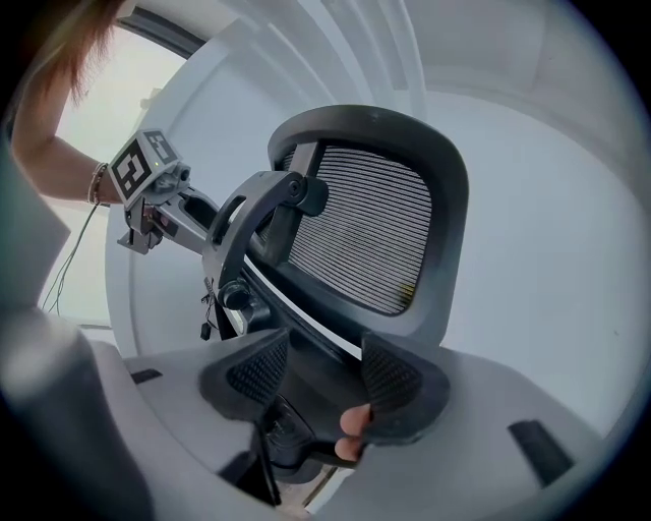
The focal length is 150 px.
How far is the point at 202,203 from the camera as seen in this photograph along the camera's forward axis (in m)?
0.202

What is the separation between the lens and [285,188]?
0.347 ft

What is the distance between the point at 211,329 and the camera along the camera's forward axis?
27.91 inches

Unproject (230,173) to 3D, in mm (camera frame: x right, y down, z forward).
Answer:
(-453, -401, 605)

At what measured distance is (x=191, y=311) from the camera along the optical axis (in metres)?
0.637

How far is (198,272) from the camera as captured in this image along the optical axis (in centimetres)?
63.0

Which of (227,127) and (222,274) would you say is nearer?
(222,274)

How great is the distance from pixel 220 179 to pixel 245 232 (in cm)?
73.5

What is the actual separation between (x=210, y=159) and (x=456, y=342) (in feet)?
4.248

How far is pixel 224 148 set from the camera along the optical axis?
539 millimetres

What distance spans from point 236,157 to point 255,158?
98 mm

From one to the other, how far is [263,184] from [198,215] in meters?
0.186

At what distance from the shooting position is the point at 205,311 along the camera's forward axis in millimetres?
691

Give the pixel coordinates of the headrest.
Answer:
(366, 225)

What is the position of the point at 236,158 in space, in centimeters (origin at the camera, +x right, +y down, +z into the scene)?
(-42.6, -47.6, 59.5)

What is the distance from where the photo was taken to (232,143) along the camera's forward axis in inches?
21.83
